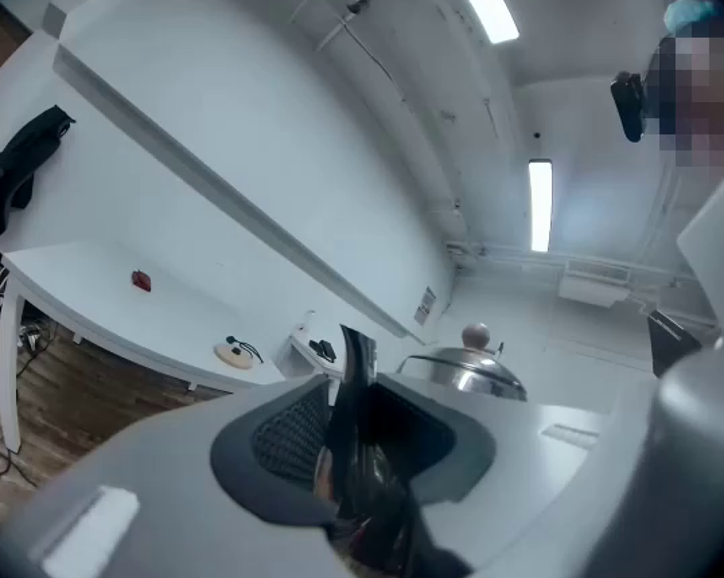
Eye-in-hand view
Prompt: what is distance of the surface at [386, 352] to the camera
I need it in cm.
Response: 294.9 cm from the camera.

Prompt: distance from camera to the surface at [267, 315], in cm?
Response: About 163.7 cm.

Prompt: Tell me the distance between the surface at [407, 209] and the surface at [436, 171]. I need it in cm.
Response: roughly 59.2 cm

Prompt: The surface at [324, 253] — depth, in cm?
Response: The camera is 174.0 cm from the surface at [324, 253].

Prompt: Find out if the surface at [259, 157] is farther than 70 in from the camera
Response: no

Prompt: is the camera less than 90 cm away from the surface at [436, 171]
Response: no

